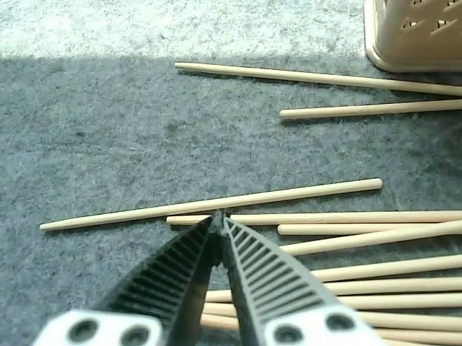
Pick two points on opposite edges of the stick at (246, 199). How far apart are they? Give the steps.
Real size ≈ 19.3 cm
Opposite edges: (39, 226), (382, 182)
Size in pixels = √((382 − 39)² + (226 − 182)²) = 346 px
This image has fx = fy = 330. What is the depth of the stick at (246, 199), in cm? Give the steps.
Distance = focal length × real size ÷ size in pixels = 330 × 19.3 ÷ 346 = 18.4 cm
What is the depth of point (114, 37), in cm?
24.9
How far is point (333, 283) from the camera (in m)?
0.15
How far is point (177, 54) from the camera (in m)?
0.23
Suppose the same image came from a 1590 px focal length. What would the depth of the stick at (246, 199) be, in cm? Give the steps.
Distance = focal length × real size ÷ size in pixels = 1590 × 19.3 ÷ 346 = 88.7 cm
